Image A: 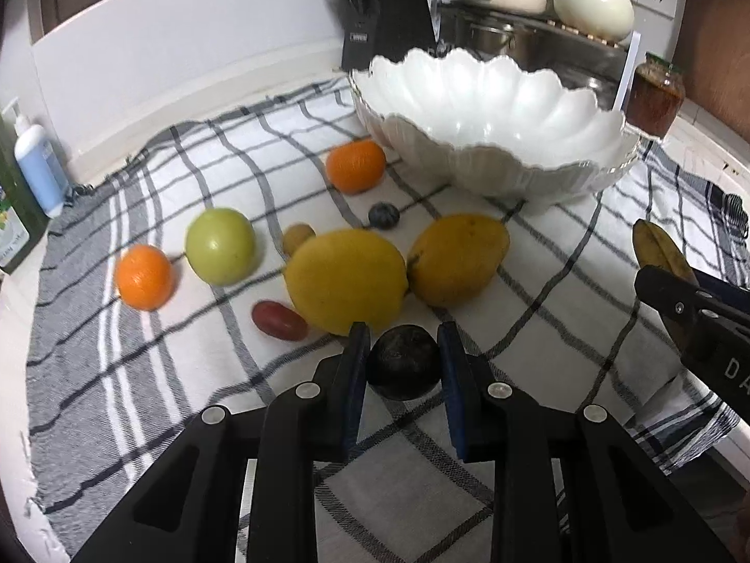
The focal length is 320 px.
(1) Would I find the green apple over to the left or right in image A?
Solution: left
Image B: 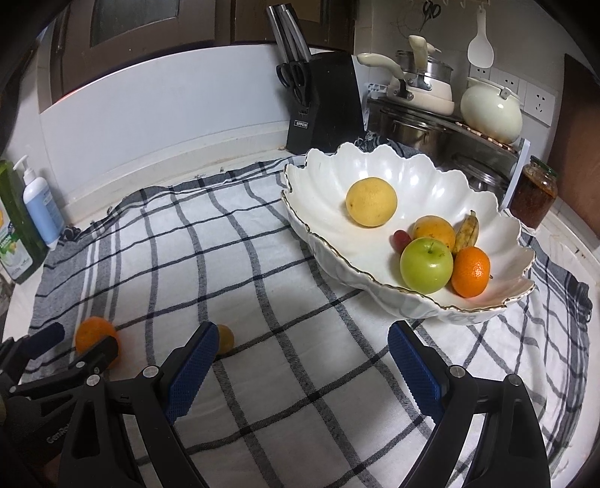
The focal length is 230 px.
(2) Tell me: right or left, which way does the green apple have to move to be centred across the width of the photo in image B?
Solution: left
